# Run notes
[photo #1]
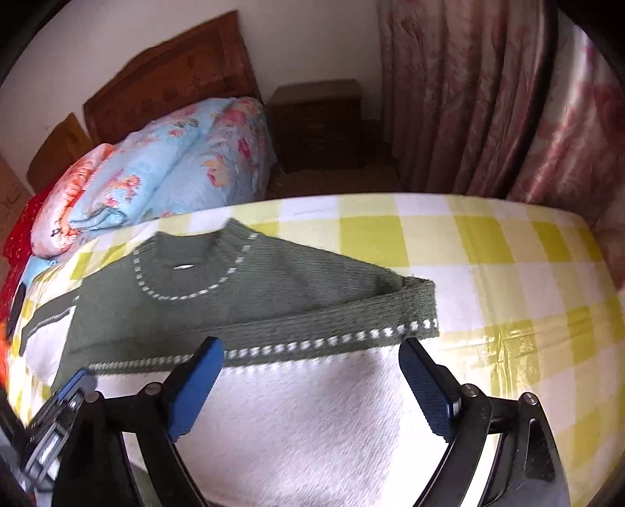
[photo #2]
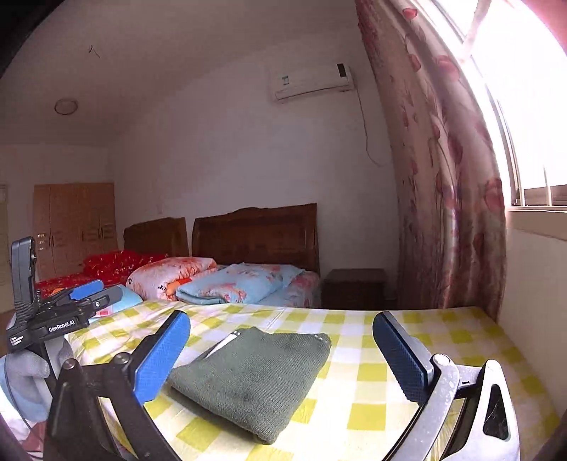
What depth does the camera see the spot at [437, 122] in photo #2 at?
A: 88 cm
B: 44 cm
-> B
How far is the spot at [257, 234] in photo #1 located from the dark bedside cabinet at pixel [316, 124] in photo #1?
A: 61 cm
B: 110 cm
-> B
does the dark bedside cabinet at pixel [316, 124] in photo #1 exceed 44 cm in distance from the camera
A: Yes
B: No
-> A
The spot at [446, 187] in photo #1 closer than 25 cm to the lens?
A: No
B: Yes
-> A
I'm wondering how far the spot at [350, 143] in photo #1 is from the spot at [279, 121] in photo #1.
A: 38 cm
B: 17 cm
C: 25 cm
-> A
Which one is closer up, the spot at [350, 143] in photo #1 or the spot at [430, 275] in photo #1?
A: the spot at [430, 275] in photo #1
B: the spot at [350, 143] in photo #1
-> A
